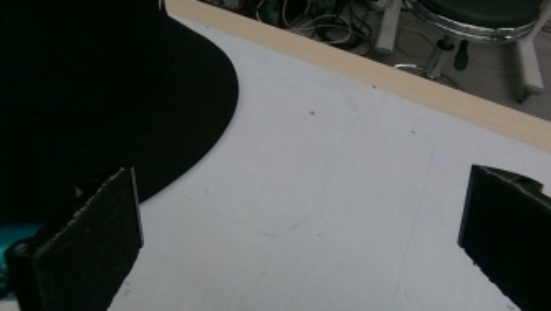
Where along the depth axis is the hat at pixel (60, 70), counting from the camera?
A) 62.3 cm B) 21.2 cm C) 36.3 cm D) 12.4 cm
B) 21.2 cm
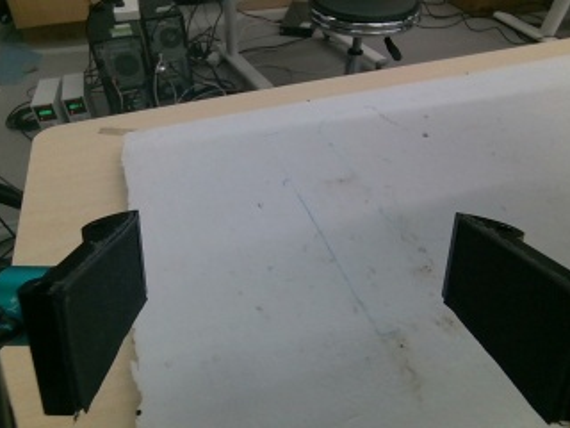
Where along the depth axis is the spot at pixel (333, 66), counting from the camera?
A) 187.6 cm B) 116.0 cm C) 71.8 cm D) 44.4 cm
A) 187.6 cm
